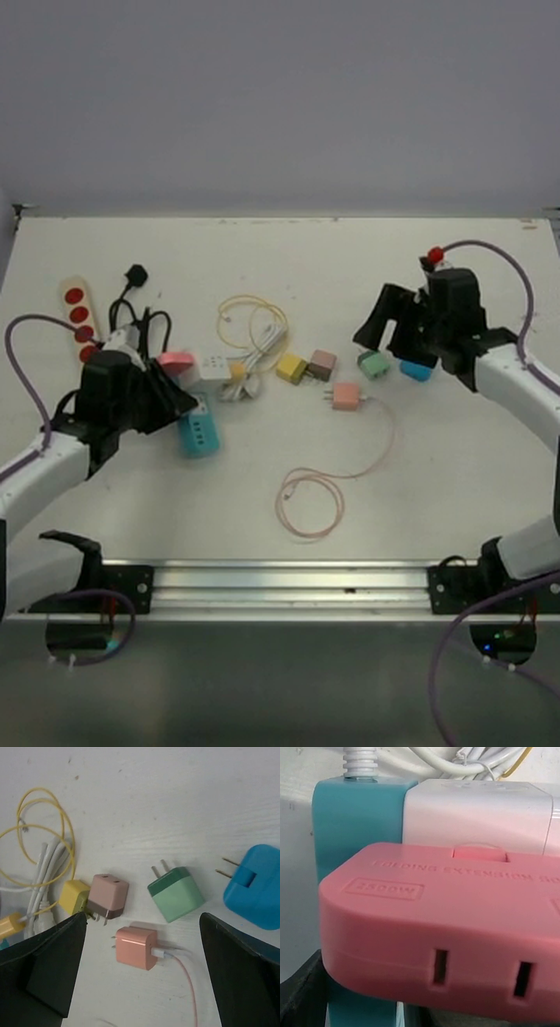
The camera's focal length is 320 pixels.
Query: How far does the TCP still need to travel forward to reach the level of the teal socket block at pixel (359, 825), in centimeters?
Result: approximately 0.8 cm
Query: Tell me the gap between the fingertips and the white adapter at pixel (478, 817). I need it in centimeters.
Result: approximately 8.1 cm
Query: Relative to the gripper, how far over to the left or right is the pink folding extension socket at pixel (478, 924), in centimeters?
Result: right: 2.5 cm
